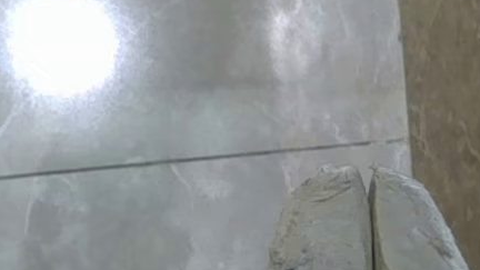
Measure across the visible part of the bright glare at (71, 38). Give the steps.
Physical size ≈ 8.8 cm
Endpoints: (11, 58), (113, 25)
Size in pixels = √((113 − 11)² + (58 − 25)²) = 107 px
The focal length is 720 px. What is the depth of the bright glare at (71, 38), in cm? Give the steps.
Depth = focal length × physical size ÷ size in pixels = 720 × 8.8 ÷ 107 = 59.2 cm
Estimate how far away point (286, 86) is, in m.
0.647
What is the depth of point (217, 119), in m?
0.636
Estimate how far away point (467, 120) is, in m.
0.568
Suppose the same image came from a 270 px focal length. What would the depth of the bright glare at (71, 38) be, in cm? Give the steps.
Depth = focal length × physical size ÷ size in pixels = 270 × 8.8 ÷ 107 = 22.2 cm
